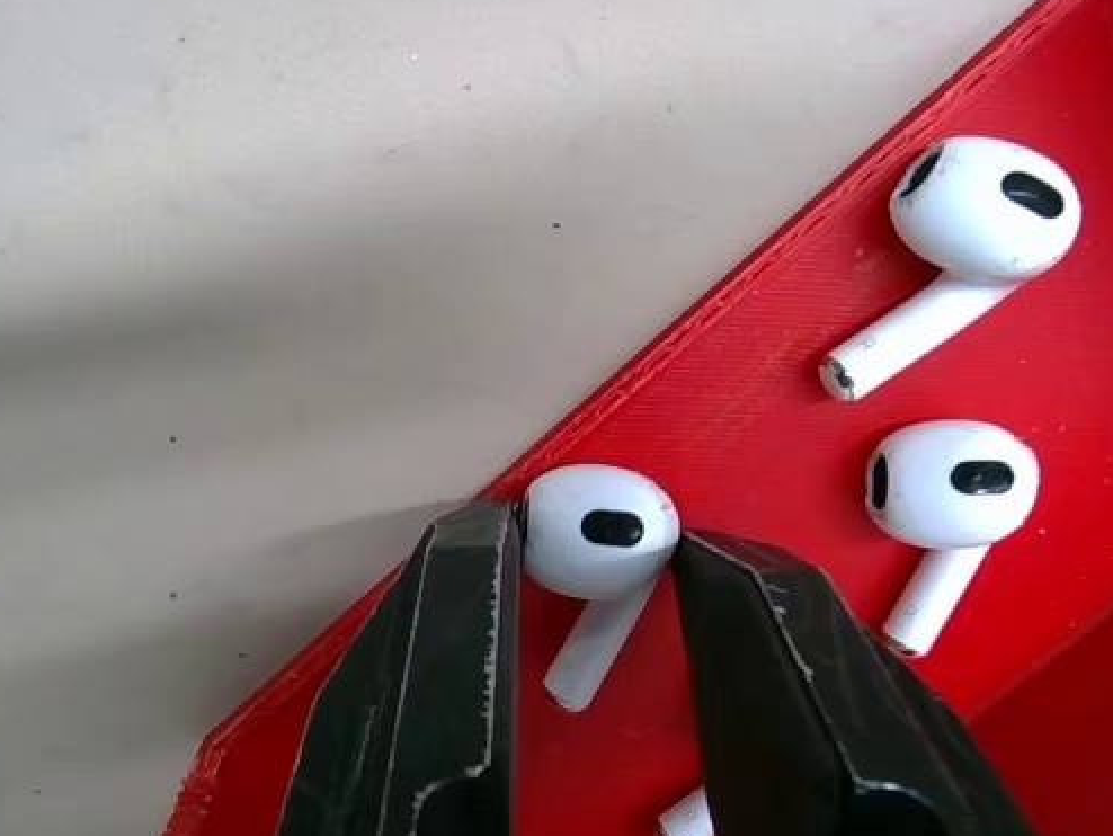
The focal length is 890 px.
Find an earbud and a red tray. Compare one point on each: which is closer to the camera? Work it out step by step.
Earbud: pixel (987, 208), depth ≈ 8.7 cm
Red tray: pixel (1093, 659), depth ≈ 11.4 cm
Comparison: 8.7 < 11.4
Closer to the camera: earbud
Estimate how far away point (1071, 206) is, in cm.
8.8
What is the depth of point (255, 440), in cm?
9.9
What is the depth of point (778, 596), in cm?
7.7
